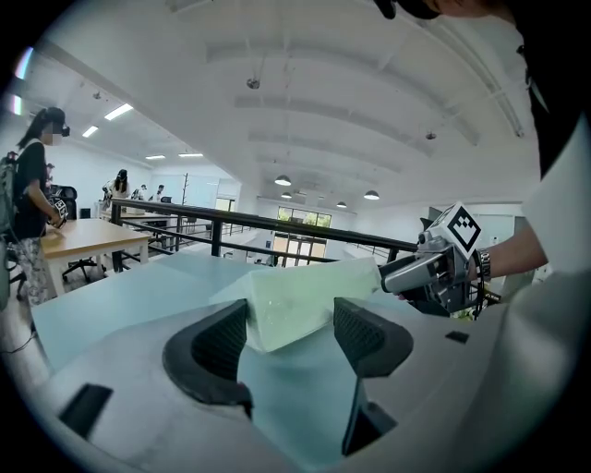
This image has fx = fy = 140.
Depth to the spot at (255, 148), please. about 4.71 m
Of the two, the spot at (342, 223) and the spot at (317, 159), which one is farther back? the spot at (342, 223)
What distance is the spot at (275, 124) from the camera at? about 3.40 m
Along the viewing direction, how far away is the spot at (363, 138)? about 3.33 m
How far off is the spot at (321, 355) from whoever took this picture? about 0.25 m
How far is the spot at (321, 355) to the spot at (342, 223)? about 7.77 m
